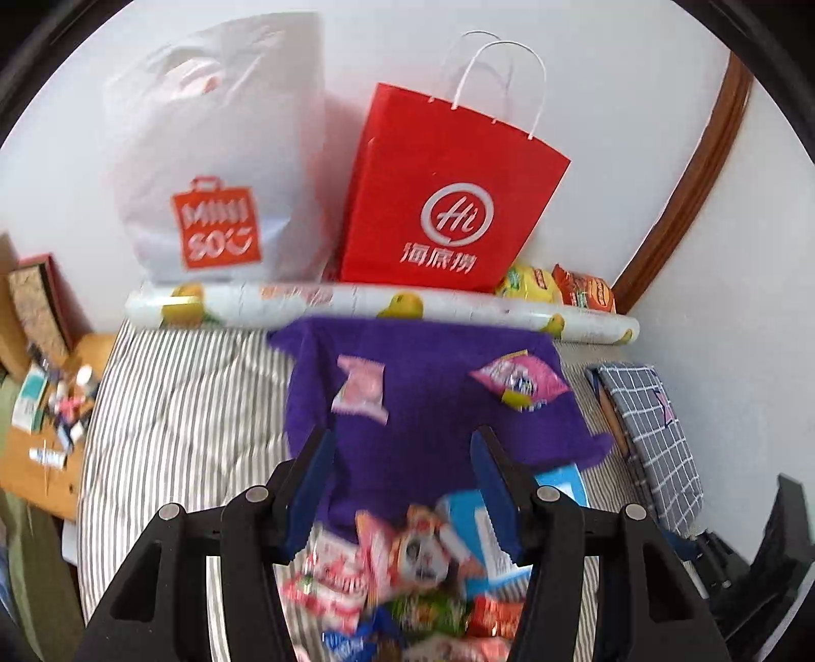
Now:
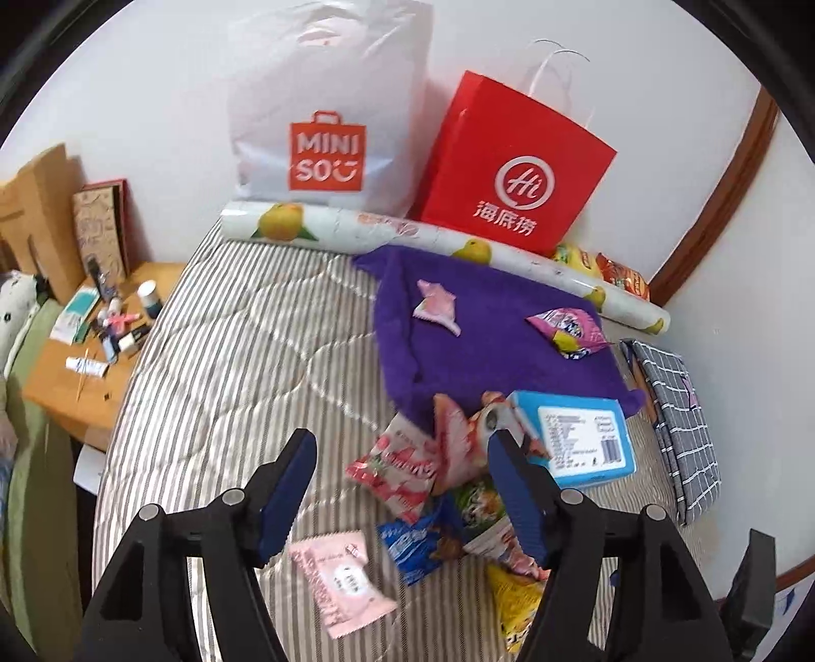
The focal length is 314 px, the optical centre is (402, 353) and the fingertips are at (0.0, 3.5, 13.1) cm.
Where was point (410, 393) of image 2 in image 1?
[327, 517]
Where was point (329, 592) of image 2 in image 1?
out of view
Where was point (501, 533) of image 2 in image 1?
[436, 644]
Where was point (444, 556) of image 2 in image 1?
[386, 659]
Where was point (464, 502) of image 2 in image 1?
[400, 609]
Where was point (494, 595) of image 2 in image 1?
out of view
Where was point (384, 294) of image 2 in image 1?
[297, 389]
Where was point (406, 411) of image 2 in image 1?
[329, 527]
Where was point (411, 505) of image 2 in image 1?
[347, 619]
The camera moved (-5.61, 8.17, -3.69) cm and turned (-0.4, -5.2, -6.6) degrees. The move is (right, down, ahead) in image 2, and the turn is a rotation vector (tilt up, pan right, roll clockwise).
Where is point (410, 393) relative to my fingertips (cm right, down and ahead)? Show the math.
Same point in image 1: (327, 517)
Lens distortion: too large to triangulate
Depth ≈ 24.7 cm
Right of the camera = (x - centre x) · depth / focal length = (410 - 402) · 24.7 / 314 = 0.6 cm
Down from the camera = (y - centre y) · depth / focal length = (393 - 353) · 24.7 / 314 = 3.1 cm
From the fingertips = (right, down, depth) - fingertips = (0.6, 3.1, 24.7) - (0.0, 3.5, 13.1) = (0.6, -0.4, 11.6) cm
Is that point where the fingertips would close? no
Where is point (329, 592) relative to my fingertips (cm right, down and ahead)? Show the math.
Same point in image 1: out of view, so can't triangulate
Depth ≈ 16.1 cm
Right of the camera ≈ -4.9 cm
Down from the camera ≈ 16.1 cm
From the fingertips = (right, down, depth) - fingertips = (-4.9, 16.1, 16.1) - (0.0, 3.5, 13.1) = (-4.9, 12.6, 3.0) cm
Is that point where the fingertips would close? no
